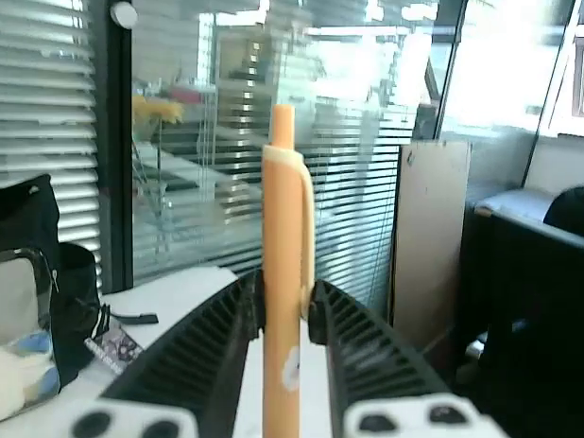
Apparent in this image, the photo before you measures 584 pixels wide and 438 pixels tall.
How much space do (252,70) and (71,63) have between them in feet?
1.065

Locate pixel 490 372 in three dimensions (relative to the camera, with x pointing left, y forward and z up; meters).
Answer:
(-0.400, 0.850, -0.308)

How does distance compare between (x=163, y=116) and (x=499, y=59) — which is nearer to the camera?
(x=163, y=116)

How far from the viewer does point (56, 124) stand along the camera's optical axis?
0.615 metres

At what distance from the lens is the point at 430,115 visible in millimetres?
1297

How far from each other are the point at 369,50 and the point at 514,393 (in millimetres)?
811

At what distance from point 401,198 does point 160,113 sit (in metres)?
0.720

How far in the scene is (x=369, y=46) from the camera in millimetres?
1025

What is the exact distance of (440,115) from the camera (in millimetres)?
1313

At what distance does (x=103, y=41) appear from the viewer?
2.032 ft

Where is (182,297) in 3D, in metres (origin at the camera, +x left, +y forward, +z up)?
(0.183, 0.722, -0.132)

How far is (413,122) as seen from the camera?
1247mm

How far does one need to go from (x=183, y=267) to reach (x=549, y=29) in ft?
5.489

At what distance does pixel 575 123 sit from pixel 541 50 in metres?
0.383

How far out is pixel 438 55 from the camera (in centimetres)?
122.4

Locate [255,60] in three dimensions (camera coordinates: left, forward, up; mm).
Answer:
(69, 816, 303)

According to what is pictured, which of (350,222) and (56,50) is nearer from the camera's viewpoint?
(56,50)

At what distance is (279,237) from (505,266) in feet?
2.480

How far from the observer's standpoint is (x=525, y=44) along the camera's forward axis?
154.4cm

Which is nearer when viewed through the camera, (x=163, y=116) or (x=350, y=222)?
(x=163, y=116)

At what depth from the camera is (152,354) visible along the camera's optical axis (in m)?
0.100

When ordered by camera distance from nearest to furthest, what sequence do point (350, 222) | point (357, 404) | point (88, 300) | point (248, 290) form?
point (357, 404) → point (248, 290) → point (88, 300) → point (350, 222)

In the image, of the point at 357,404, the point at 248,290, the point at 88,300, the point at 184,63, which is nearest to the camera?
the point at 357,404
